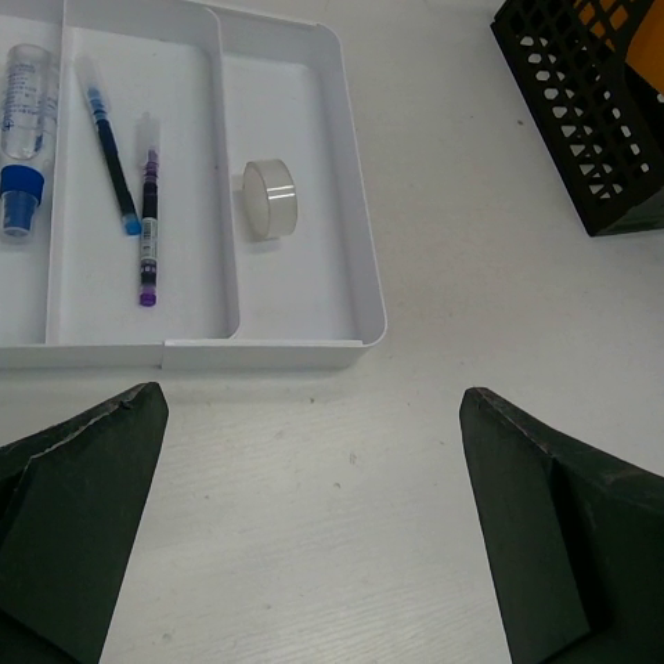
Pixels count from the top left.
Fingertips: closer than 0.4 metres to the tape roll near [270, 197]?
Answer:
Yes
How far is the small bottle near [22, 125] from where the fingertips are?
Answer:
Approximately 0.29 metres
